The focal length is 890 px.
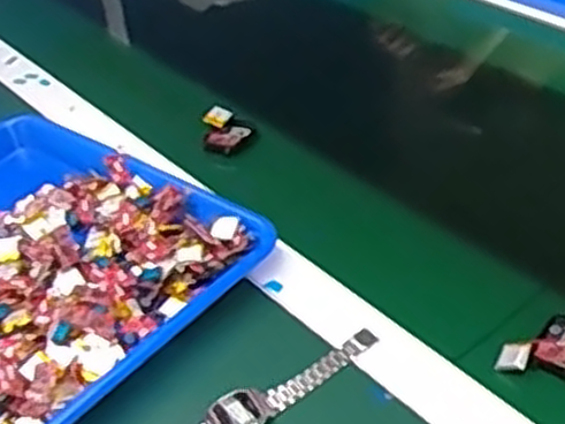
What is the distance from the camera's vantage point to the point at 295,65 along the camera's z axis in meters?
1.848

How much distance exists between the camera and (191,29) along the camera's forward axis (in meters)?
1.761

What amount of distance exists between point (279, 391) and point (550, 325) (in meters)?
0.174

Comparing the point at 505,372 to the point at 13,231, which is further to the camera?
the point at 13,231

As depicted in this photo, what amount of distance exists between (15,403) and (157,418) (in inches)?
3.36

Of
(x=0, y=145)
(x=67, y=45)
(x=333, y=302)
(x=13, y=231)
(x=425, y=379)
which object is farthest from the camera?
(x=67, y=45)

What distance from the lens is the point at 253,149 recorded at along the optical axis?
0.778 meters

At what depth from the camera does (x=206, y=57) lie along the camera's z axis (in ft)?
5.970

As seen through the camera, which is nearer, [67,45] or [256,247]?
[256,247]

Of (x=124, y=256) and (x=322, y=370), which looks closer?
(x=322, y=370)

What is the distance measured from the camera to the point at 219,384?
564mm

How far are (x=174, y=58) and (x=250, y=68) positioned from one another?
161 mm

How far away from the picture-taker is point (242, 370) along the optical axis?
570 millimetres

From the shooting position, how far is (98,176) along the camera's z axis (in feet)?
2.370

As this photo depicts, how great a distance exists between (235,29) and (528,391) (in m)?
1.351

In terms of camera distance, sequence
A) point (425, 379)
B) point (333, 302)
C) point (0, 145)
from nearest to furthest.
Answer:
point (425, 379) < point (333, 302) < point (0, 145)

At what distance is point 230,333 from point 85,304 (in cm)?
10.2

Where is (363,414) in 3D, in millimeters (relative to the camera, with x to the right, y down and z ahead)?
(48, 119, 529)

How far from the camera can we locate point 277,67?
1.861 m

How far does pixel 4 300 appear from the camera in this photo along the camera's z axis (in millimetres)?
631

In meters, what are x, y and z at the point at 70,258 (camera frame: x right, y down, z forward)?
(-0.150, 0.033, 0.647)

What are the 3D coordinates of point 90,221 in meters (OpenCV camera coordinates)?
(-0.149, 0.007, 0.707)

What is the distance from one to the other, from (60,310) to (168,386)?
0.322ft
